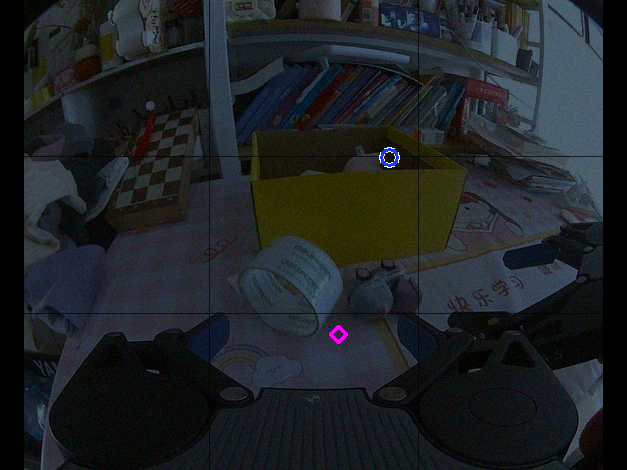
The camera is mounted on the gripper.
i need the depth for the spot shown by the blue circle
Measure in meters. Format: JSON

{"answer_m": 0.438}

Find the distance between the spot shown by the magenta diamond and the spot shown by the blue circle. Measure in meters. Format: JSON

{"answer_m": 0.329}

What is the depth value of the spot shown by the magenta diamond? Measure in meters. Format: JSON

{"answer_m": 0.239}

